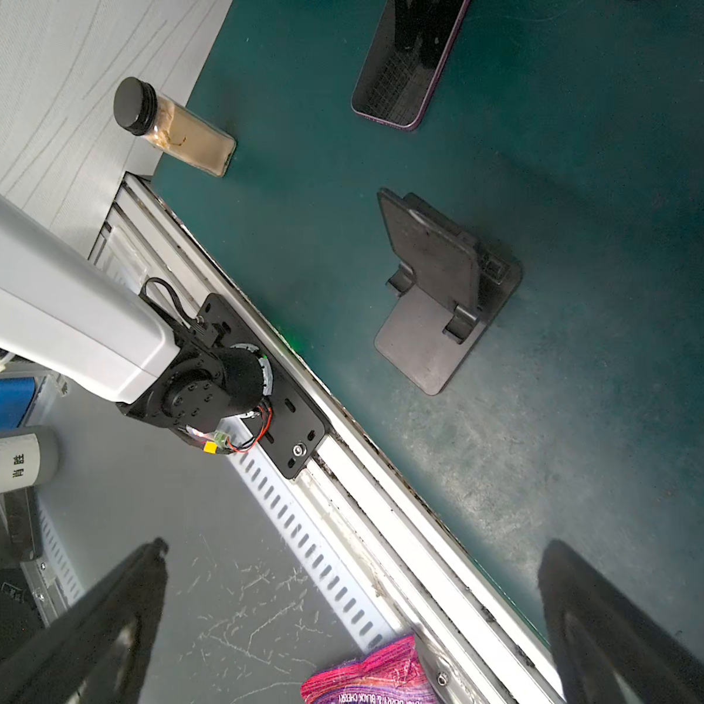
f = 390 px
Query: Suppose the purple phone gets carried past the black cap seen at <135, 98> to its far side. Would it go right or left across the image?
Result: left
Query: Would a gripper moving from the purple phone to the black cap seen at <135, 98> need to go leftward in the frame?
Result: yes
